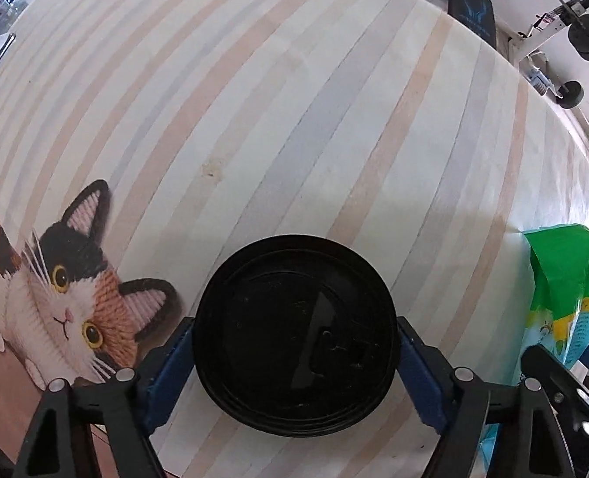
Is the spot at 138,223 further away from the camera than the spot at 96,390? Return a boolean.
True

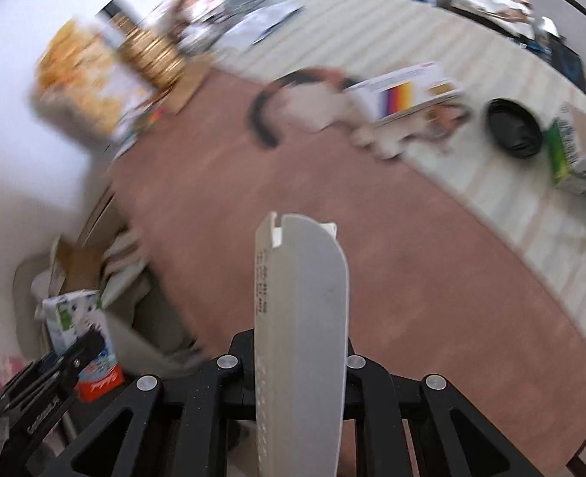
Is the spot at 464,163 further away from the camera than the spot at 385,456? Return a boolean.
True

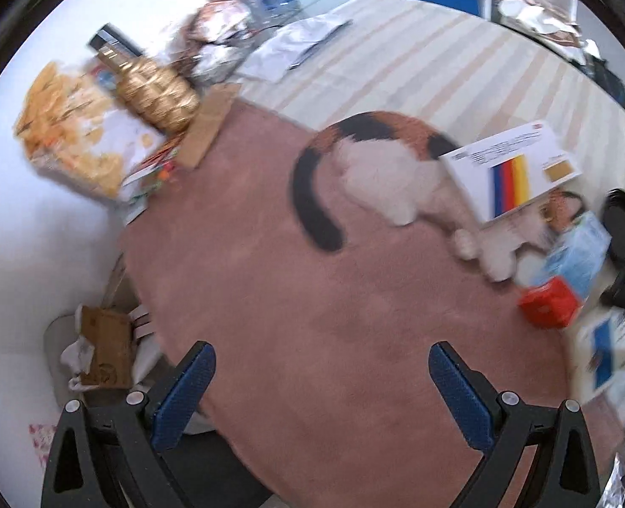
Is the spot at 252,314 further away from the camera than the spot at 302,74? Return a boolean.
False

